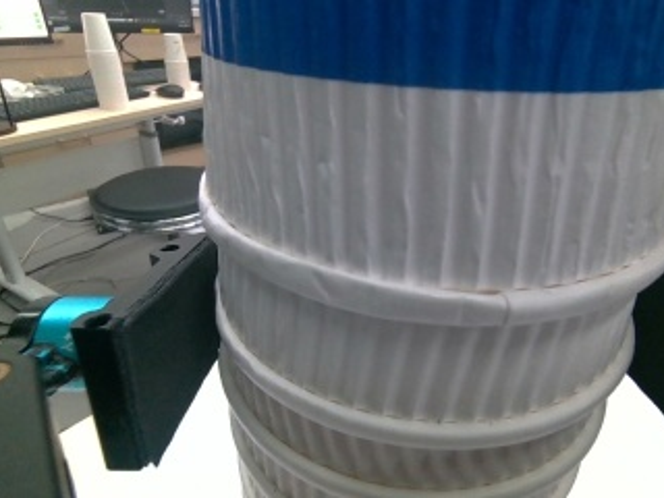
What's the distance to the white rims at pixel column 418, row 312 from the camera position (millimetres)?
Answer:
46
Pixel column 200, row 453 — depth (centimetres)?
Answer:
35.7
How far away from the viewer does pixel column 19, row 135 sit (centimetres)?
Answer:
110.3
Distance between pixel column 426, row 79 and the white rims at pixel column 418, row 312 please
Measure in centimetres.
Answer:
2.2
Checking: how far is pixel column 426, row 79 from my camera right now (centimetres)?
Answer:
3.8
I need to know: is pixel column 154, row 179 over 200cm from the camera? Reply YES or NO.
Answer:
NO
